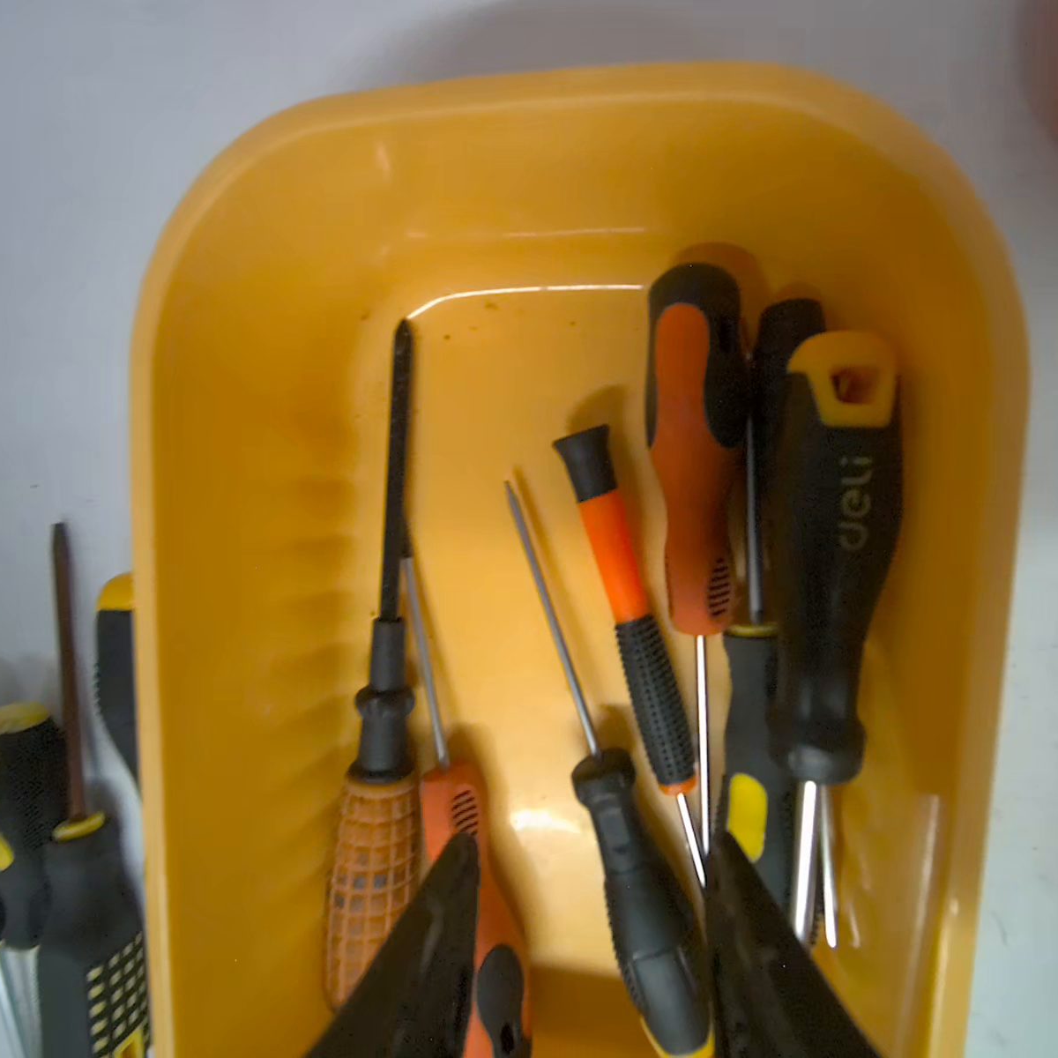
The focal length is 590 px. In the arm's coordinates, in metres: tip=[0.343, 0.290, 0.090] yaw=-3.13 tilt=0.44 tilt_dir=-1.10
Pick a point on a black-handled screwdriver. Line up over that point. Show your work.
Black-handled screwdriver: pixel (637, 872)
Where the gripper would land: (632, 711)
Error right in the picture ≈ 0.003 m
Error up in the picture ≈ -0.038 m
Picture right, in the arm's axes = (cos(yaw), sin(yaw)) = (cos(-3.13), sin(-3.13)) = (-1.000, -0.012)
Picture up, in the arm's axes = (-sin(yaw), cos(yaw)) = (0.012, -1.000)
Move = error right × picture right + error up × picture up = 0.003 × (-1.000, -0.012) + (-0.038) × (0.012, -1.000) = (-0.003, 0.038) m
Goal = tip + move = (0.343, 0.290) + (-0.003, 0.038) = (0.340, 0.328) m
Distance to move = √((-0.003)² + 0.038²) = 0.038 m
Lined up to begin with (within 0.02 m)? 0.038 ≥ 0.02, so no
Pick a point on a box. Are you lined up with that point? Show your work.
Box: pixel (246, 458)
Where the gripper would land: (632, 711)
Error right in the picture ≈ -0.087 m
Error up in the picture ≈ 0.062 m
Picture right, in the arm's axes = (cos(yaw), sin(yaw)) = (cos(-3.13), sin(-3.13)) = (-1.000, -0.012)
Picture up, in the arm's axes = (-sin(yaw), cos(yaw)) = (0.012, -1.000)
Move = error right × picture right + error up × picture up = -0.087 × (-1.000, -0.012) + 0.062 × (0.012, -1.000) = (0.088, -0.061) m
Goal = tip + move = (0.343, 0.290) + (0.088, -0.061) = (0.431, 0.229) m
Distance to move = √(0.088² + (-0.061)²) = 0.107 m
Lined up (within 0.02 m)? 0.107 ≥ 0.02, so no
